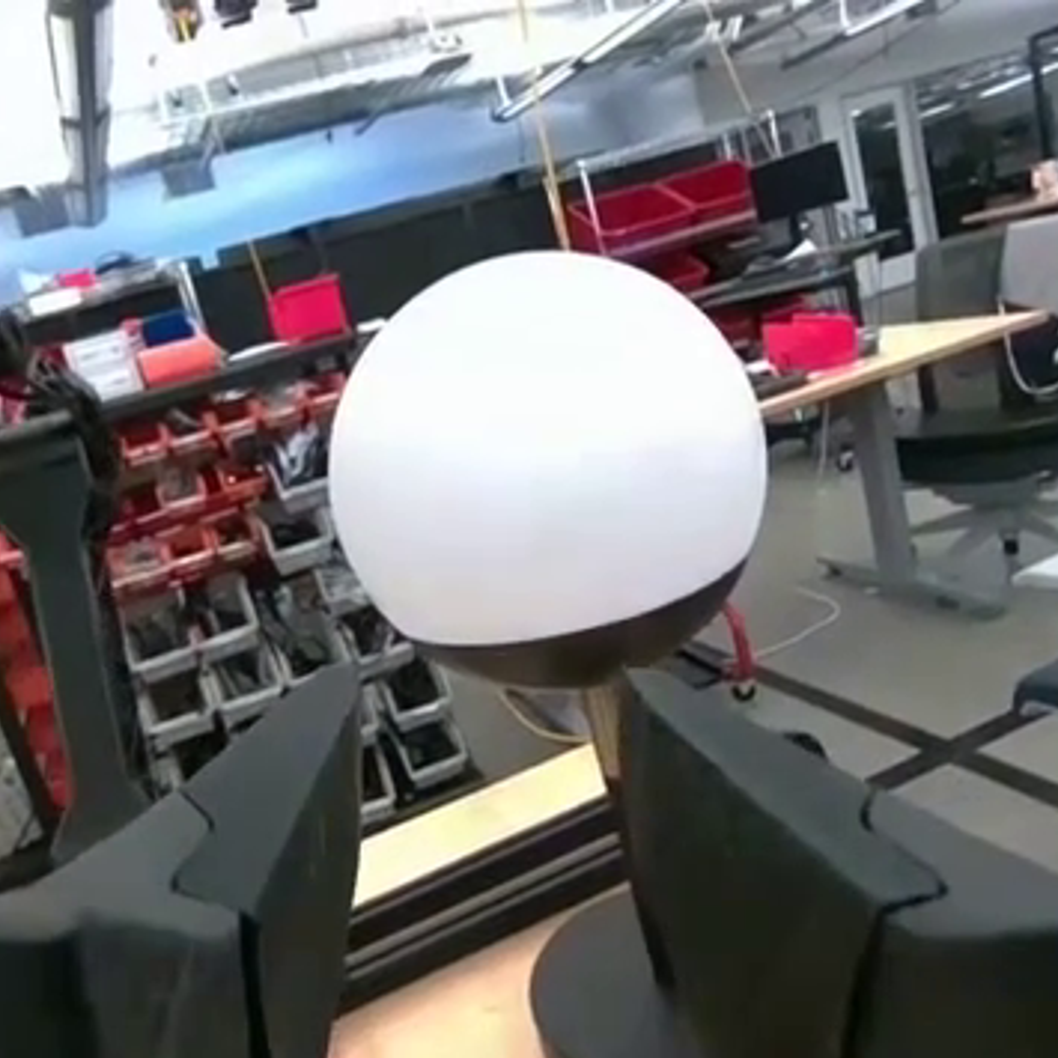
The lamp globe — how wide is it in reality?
19 cm

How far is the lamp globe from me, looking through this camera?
38 cm

